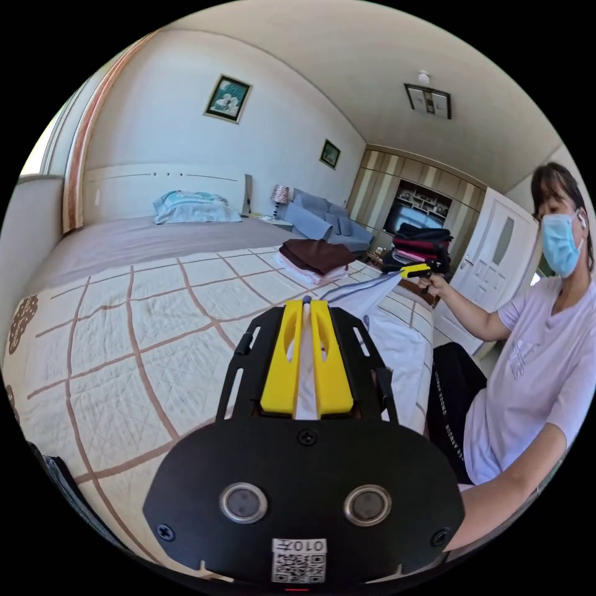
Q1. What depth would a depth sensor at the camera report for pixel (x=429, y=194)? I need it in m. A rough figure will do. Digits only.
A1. 2.7

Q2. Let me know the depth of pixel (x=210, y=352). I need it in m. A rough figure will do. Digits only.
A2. 0.3

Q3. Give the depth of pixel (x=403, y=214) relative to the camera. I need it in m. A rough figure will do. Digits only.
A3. 3.2

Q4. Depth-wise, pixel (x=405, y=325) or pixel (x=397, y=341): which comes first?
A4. pixel (x=397, y=341)

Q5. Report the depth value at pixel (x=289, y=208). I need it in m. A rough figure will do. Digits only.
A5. 2.3

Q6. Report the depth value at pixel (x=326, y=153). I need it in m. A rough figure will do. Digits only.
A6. 2.3

